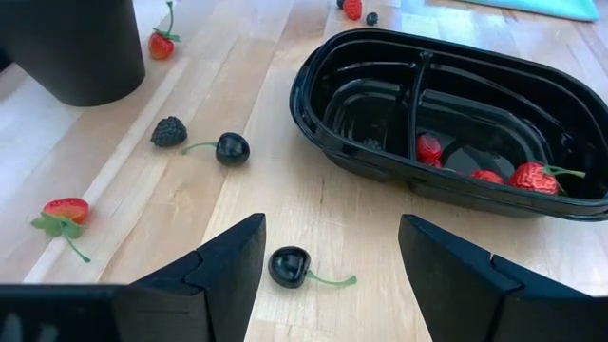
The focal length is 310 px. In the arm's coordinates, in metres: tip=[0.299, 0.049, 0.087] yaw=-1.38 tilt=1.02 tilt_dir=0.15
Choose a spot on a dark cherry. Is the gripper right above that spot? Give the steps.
Dark cherry: at (288, 268)
Spot straight below the gripper: (314, 304)
Offset right in the picture ≈ -0.017 m
Offset up in the picture ≈ 0.014 m
Picture right, in the arm's axes = (cos(yaw), sin(yaw)) = (cos(-1.38), sin(-1.38)) = (0.190, -0.982)
Picture up, in the arm's axes = (-sin(yaw), cos(yaw)) = (0.982, 0.190)
Move = offset right × picture right + offset up × picture up = -0.017 × (0.190, -0.982) + 0.014 × (0.982, 0.190) = (0.011, 0.019) m
New position = tip + move = (0.299, 0.049) + (0.011, 0.019) = (0.310, 0.068) m
Length of the move = √(0.011² + 0.019²) = 0.022 m
Lined up (within 0.02 m)? 0.022 ≥ 0.02, so no
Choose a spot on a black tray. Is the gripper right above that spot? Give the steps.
Black tray: at (313, 81)
Spot straight below the gripper: (314, 304)
Offset right in the picture ≈ -0.002 m
Offset up in the picture ≈ 0.154 m
Picture right, in the arm's axes = (cos(yaw), sin(yaw)) = (cos(-1.38), sin(-1.38)) = (0.190, -0.982)
Picture up, in the arm's axes = (-sin(yaw), cos(yaw)) = (0.982, 0.190)
Move = offset right × picture right + offset up × picture up = -0.002 × (0.190, -0.982) + 0.154 × (0.982, 0.190) = (0.151, 0.031) m
New position = tip + move = (0.299, 0.049) + (0.151, 0.031) = (0.450, 0.080) m
Length of the move = √(0.151² + 0.031²) = 0.154 m
Lined up (within 0.02 m)? 0.154 ≥ 0.02, so no
